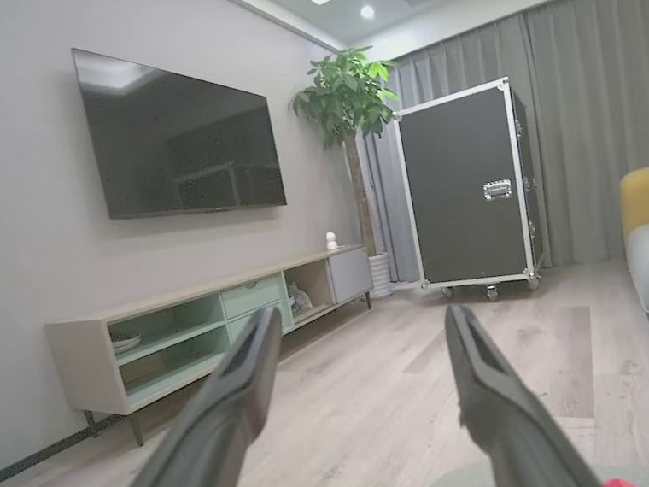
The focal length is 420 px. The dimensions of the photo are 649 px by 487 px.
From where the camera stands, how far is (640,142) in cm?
298.1

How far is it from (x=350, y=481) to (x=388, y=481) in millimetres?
105

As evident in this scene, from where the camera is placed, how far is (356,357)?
2.096 metres

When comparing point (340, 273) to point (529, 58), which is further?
point (529, 58)

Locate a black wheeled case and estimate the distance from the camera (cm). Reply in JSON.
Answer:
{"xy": [467, 186], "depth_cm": 259.5}

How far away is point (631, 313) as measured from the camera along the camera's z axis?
184.1cm

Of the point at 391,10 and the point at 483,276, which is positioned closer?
the point at 483,276

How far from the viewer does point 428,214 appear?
9.000ft

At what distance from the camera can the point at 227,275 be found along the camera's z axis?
2.537m

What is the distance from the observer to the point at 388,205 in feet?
13.160

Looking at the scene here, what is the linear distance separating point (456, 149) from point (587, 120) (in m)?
1.397

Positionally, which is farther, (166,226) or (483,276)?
(483,276)

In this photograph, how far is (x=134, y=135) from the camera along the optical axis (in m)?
2.087

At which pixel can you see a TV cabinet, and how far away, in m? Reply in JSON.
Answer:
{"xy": [196, 326], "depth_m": 2.014}

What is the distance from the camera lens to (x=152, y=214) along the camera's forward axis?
2.095m

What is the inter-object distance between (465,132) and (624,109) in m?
1.496

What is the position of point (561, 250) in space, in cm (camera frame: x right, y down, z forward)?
(196.7, 5.5, 331.7)

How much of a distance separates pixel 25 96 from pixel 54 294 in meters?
0.826

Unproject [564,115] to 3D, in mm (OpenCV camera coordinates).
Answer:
(1902, -1015, 3243)
